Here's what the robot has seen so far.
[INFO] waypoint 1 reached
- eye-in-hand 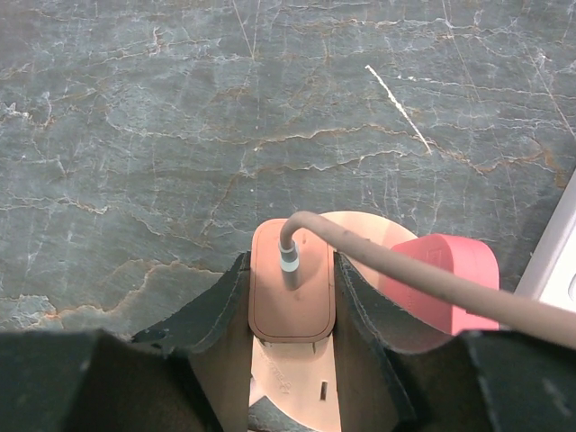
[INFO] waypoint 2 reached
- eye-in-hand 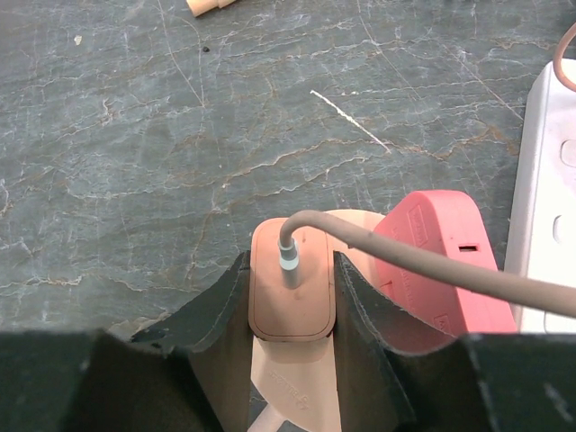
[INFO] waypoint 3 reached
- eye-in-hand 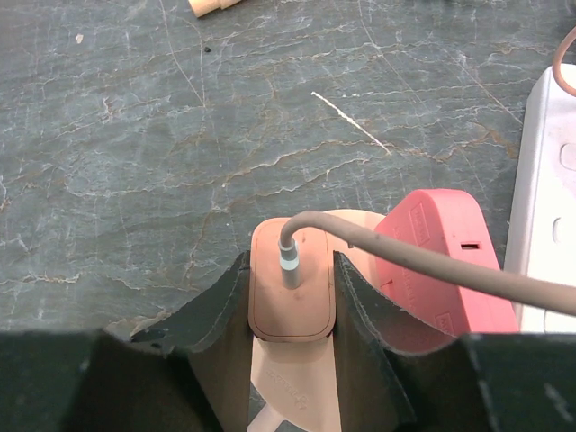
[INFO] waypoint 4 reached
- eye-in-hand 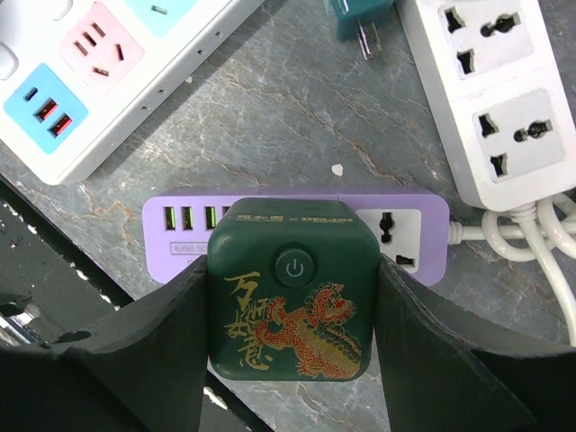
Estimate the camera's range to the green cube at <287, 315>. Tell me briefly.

About 0.127 meters.

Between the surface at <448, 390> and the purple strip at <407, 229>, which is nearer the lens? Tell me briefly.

That's the surface at <448, 390>.

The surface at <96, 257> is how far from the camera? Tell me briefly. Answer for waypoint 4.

The surface at <96, 257> sits about 0.246 meters away.

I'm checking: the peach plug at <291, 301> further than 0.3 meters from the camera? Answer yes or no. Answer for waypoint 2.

No.

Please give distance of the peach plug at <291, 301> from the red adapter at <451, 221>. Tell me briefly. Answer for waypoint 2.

About 0.058 meters, straight-line.

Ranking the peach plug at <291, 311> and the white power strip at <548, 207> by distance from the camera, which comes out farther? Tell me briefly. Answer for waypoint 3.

The white power strip is further.

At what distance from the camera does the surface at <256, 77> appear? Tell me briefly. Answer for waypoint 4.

I'd estimate 0.216 meters.

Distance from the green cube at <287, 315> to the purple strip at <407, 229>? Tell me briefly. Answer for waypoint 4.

~0.095 meters

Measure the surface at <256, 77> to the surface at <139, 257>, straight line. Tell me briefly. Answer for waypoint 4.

Looks like 0.130 meters.

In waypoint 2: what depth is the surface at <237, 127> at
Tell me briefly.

The surface at <237, 127> sits about 0.256 meters away.

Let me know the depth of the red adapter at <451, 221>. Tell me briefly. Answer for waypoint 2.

Somewhere near 0.123 meters.

